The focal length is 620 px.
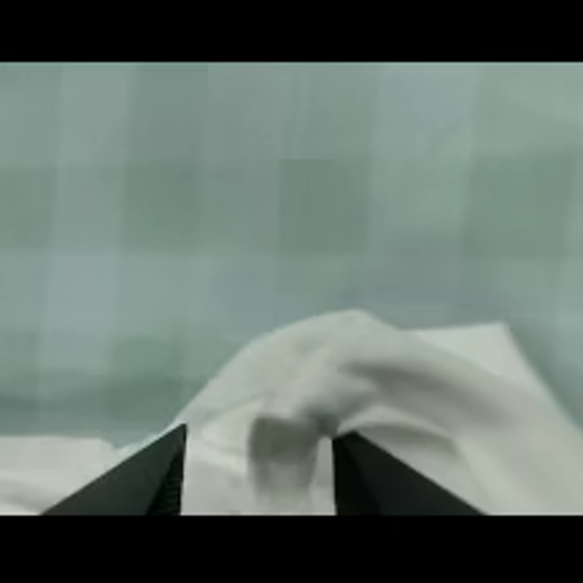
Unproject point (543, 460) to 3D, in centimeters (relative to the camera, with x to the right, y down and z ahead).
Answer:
(9.8, 6.6, 24.4)

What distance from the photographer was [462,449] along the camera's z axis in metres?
0.252

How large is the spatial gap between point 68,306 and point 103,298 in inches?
0.80

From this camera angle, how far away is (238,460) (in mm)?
262

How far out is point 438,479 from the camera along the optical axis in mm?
251

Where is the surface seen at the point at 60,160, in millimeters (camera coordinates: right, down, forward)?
(-116, -66, 308)

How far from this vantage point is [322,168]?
275 mm

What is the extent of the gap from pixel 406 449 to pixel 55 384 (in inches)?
6.80

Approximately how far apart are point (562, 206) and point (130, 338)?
196mm

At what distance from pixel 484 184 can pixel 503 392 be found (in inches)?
3.29

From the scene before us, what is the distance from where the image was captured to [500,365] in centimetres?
25.1

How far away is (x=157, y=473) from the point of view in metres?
0.151

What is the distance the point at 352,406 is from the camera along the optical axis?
0.851ft

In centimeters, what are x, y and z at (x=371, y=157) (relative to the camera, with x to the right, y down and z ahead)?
(3.4, -5.7, 26.9)

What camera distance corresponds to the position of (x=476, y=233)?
0.845ft

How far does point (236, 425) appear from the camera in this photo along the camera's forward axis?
26.7cm

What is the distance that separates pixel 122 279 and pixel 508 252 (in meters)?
0.174

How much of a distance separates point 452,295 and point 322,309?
0.178 feet
